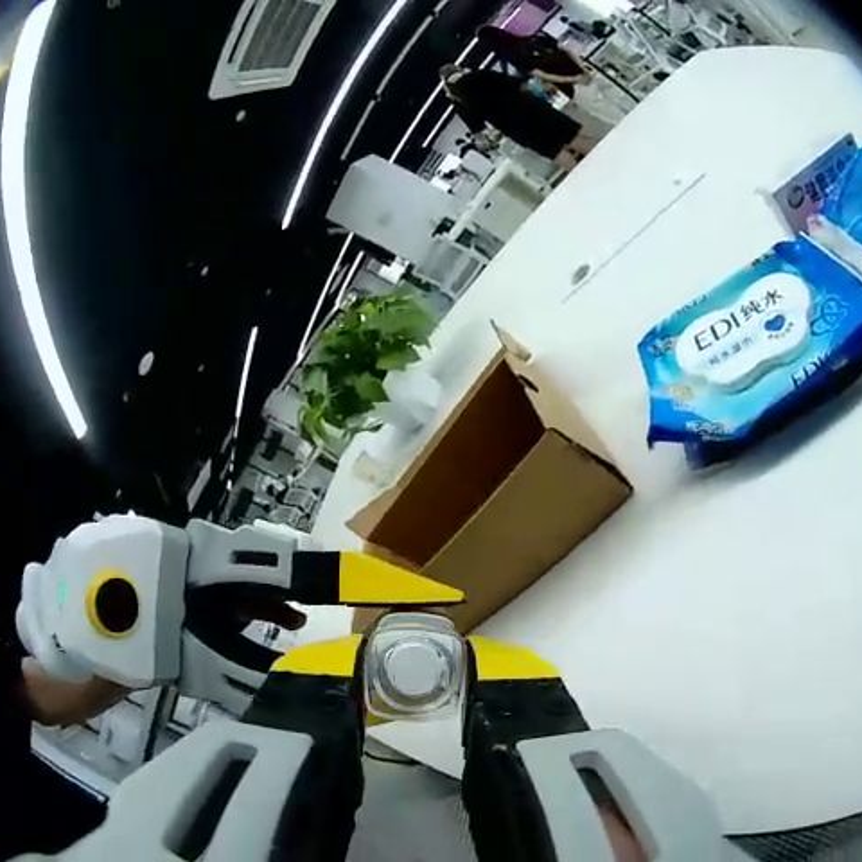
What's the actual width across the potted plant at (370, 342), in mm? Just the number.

157

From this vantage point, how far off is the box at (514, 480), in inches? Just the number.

9.3

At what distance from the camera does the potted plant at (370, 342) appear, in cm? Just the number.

73.1

